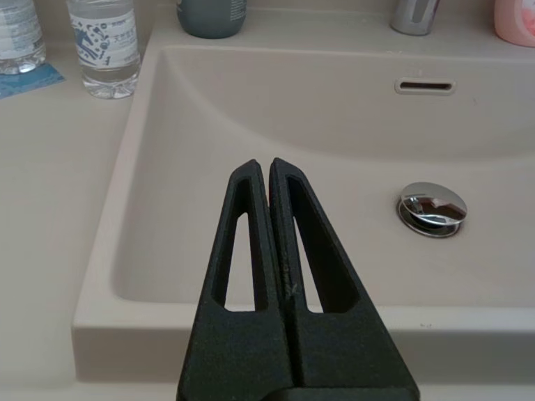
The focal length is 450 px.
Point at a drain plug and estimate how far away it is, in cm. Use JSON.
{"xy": [433, 211], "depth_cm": 45.2}
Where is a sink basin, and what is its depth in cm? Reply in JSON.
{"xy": [467, 85], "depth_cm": 48.4}
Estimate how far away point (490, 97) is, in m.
0.489
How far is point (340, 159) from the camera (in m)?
0.514
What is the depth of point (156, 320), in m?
0.217
